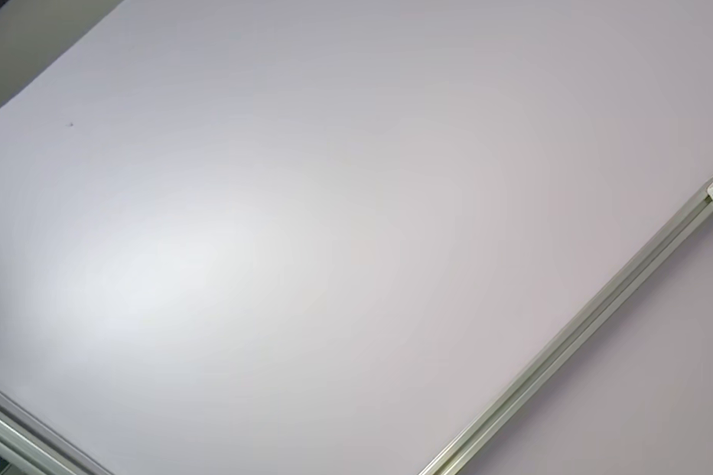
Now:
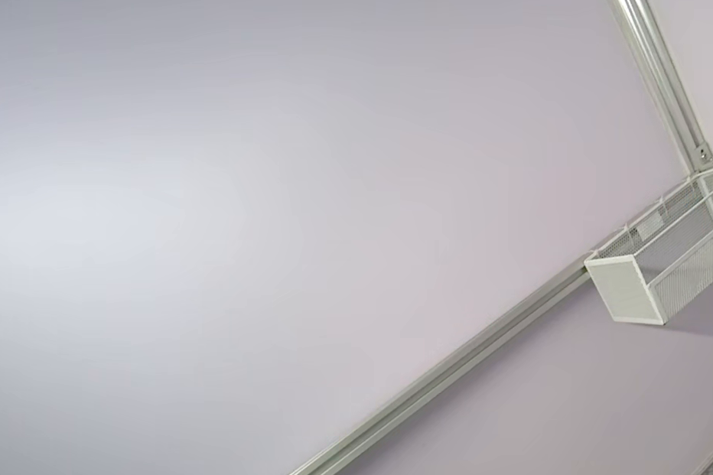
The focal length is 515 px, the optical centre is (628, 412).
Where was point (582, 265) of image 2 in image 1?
[706, 194]
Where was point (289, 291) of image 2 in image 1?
[409, 278]
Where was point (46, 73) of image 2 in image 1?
[182, 106]
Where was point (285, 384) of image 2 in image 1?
[418, 371]
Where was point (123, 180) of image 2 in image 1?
[256, 195]
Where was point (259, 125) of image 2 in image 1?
[359, 110]
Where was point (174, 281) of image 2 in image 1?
[311, 284]
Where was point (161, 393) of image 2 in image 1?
[316, 393]
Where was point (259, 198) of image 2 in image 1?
[370, 187]
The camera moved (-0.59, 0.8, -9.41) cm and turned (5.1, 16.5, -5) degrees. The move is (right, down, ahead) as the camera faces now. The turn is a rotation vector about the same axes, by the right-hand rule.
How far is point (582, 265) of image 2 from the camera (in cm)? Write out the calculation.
In image 1: (706, 194)
Lens distortion: small, but non-square pixels can throw off triangulation
Estimated depth: about 78.9 cm
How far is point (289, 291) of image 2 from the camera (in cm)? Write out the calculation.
In image 1: (409, 278)
Lens distortion: small, but non-square pixels can throw off triangulation
Estimated depth: about 63.3 cm
